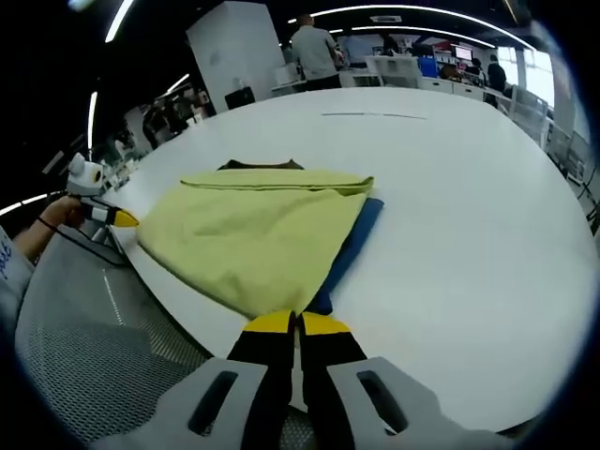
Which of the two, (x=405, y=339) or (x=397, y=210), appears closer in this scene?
(x=405, y=339)

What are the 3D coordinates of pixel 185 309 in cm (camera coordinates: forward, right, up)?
(16.2, -11.1, -8.4)

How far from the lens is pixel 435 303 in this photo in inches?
4.36

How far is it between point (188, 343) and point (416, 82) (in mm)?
2100

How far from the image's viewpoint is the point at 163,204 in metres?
0.316

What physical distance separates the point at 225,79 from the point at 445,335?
136.24 inches

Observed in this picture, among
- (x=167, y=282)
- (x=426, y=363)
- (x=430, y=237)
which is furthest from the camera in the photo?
(x=167, y=282)

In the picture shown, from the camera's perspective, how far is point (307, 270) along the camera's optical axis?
0.145 metres

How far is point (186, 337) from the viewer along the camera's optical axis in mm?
142

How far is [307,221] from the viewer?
7.54 inches

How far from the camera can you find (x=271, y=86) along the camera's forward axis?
8.316 feet

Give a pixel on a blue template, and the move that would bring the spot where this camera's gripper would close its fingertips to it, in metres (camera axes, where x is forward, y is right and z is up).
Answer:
(354, 243), offset (0.037, 0.038, 0.040)

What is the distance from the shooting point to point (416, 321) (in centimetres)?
10.8

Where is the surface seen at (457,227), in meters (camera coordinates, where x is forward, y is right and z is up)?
(0.147, 0.158, -0.002)

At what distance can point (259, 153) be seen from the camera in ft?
1.292

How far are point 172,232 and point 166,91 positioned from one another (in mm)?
5630

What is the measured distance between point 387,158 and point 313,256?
0.665ft

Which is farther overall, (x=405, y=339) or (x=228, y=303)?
(x=228, y=303)
